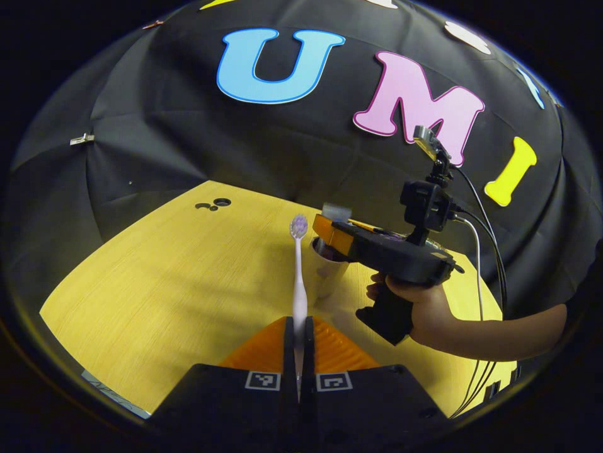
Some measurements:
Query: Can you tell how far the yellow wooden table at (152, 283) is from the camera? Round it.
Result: 0.26 m.
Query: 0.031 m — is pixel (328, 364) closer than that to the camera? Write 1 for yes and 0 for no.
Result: 0
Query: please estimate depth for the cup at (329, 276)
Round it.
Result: 0.30 m.
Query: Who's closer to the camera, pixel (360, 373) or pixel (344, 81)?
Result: Pixel (360, 373).
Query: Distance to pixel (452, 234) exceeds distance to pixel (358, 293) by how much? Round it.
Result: 0.24 m.
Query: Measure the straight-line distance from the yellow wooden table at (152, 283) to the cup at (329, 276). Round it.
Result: 0.30 m.
